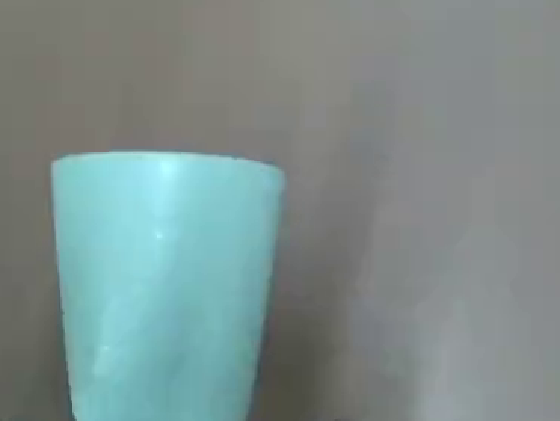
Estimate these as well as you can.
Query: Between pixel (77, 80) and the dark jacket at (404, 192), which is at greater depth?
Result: Dark jacket not found
